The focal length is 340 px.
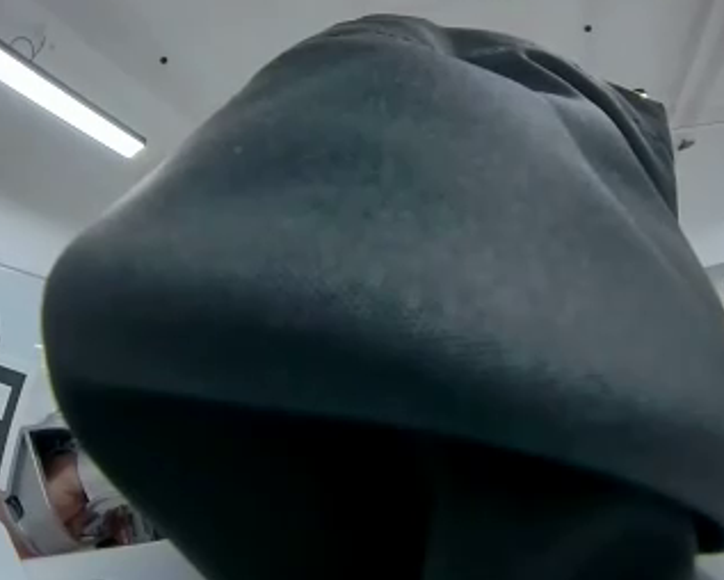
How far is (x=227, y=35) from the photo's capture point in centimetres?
218.1

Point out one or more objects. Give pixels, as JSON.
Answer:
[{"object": "jacket", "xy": [423, 409]}]

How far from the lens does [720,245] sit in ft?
8.42

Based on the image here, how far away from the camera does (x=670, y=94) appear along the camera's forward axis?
2.15 meters

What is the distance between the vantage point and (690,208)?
284.3 centimetres

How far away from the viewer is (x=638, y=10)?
62.84 inches

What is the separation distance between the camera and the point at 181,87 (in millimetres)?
2527

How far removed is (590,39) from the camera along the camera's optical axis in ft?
6.41

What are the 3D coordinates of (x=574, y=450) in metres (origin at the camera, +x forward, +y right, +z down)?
(0.065, 0.048, 0.039)

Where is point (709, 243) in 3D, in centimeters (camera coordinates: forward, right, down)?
(264.8, 390.2, -64.6)

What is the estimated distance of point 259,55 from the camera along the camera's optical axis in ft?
7.74

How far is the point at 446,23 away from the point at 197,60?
179.0 centimetres
